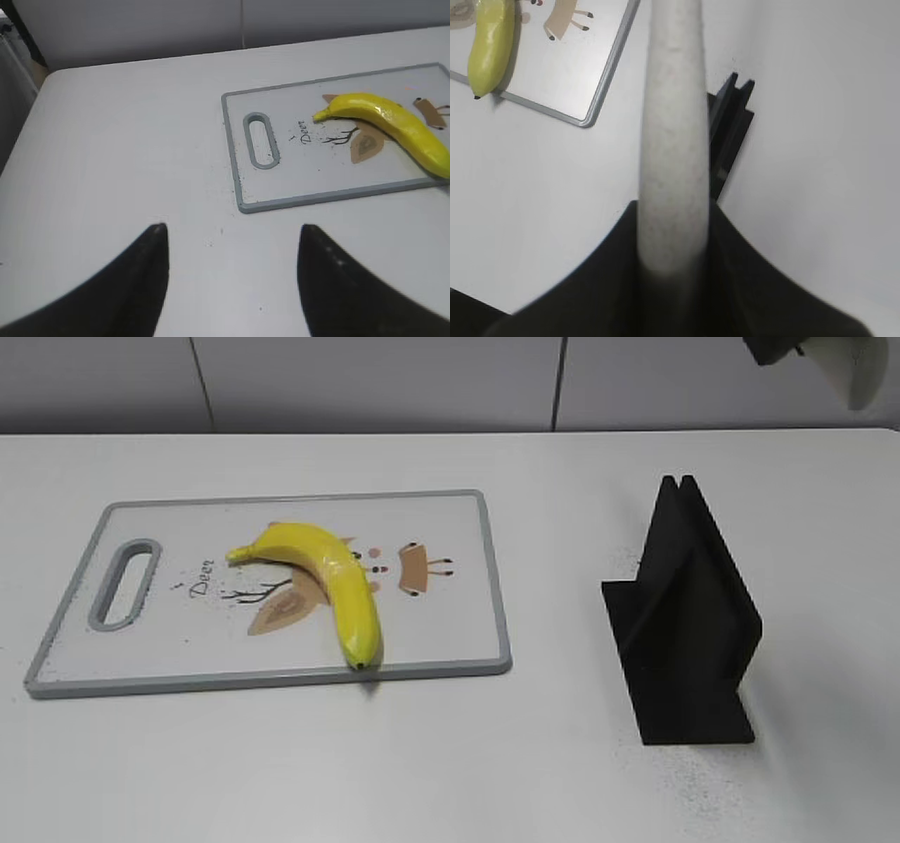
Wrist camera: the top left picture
(1) Lateral shift needed to align the end effector with the board at (281, 190)? (Unit: centimetres) Digits only. Count right as positive.
Solution: 6.5
(2) Advance the TCP 20 centimetres along its approach direction: would it remain short of the board at (281, 190)?
Solution: Yep
